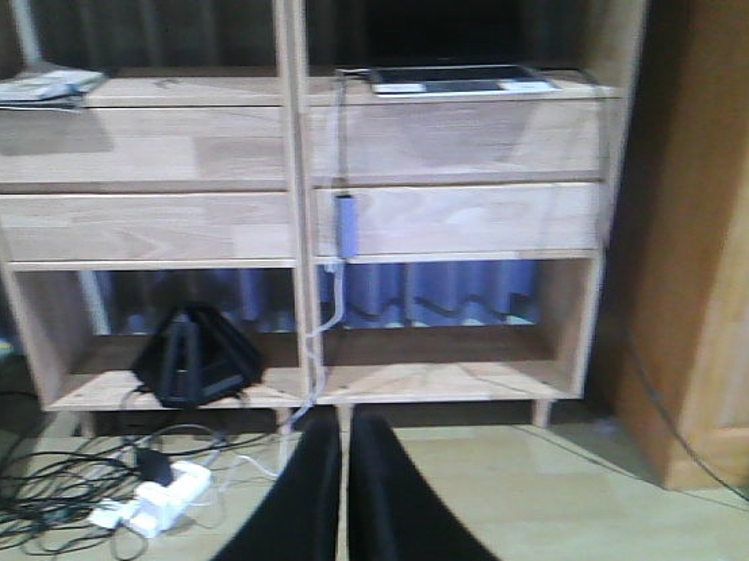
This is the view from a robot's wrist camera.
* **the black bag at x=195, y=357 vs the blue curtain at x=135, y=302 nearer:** The black bag.
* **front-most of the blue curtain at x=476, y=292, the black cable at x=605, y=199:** The black cable.
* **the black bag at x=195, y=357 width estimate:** 22.2 cm.
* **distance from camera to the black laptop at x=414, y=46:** 127.3 cm.
